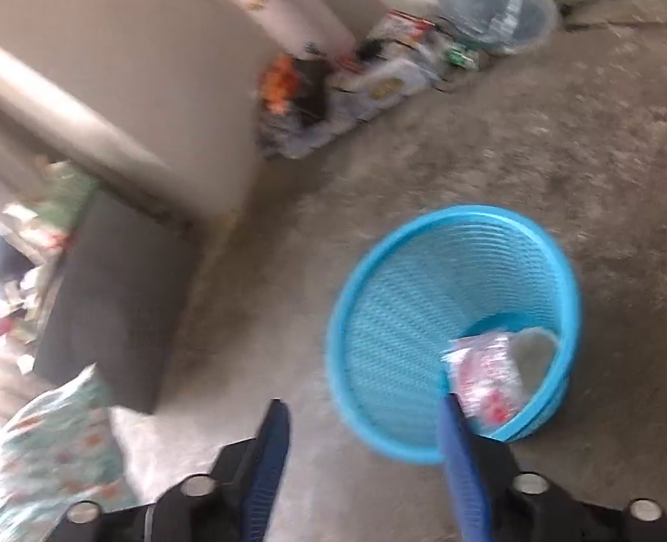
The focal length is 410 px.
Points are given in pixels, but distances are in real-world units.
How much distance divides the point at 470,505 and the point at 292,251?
0.881m

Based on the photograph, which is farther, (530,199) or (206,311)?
(206,311)

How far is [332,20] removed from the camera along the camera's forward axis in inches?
39.05

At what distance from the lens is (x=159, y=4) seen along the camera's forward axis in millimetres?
1007

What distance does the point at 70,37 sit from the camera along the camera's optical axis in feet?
2.680

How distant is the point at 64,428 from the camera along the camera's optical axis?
464 mm

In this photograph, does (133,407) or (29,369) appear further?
(133,407)

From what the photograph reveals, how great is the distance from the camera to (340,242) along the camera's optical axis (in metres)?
0.844

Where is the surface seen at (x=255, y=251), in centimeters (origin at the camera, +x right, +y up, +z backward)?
(-20.3, 5.2, -104.9)

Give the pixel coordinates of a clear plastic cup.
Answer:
(536,353)

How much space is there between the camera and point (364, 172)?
905 mm

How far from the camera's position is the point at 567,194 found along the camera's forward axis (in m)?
0.546

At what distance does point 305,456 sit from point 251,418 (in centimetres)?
18.0

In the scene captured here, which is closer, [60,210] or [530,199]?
[530,199]

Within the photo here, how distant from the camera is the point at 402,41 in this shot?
2.918 feet

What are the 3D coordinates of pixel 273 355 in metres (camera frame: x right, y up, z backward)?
(-0.125, -0.173, -0.818)

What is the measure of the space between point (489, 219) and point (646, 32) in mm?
719

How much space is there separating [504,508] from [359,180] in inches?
34.40
